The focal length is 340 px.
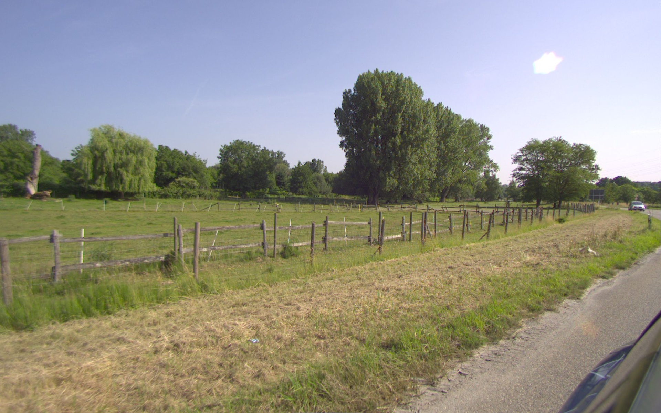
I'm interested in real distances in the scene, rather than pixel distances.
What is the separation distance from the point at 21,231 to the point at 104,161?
126 feet

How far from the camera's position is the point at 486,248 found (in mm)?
11938

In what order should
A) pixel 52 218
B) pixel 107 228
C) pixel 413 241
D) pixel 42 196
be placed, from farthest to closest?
pixel 42 196, pixel 52 218, pixel 107 228, pixel 413 241

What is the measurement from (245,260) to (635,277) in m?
9.91

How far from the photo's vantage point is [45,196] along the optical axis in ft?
189

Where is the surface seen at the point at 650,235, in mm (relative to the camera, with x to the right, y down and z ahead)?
(13329, 1293, 14033)

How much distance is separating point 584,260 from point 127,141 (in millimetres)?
66864

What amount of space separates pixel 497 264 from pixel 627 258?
3.77m

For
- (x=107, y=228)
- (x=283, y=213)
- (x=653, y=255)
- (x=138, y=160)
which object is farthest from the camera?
(x=138, y=160)

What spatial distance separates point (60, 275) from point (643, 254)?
15623 mm

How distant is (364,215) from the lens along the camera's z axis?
151 feet

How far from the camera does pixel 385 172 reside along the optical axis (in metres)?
76.6

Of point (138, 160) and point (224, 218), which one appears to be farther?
point (138, 160)

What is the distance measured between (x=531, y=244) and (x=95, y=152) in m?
64.1

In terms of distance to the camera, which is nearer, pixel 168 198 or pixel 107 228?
pixel 107 228

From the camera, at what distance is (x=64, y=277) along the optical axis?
25.9 feet

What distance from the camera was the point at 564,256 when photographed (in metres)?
8.88

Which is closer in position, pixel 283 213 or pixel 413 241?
pixel 413 241

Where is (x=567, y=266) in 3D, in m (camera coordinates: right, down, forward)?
(5.11, 1.31, 7.24)

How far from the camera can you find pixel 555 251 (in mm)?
9738

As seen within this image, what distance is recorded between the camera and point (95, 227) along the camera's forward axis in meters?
26.6

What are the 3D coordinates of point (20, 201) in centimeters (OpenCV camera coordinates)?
(-4425, -17, 4949)

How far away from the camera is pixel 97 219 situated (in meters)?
33.2
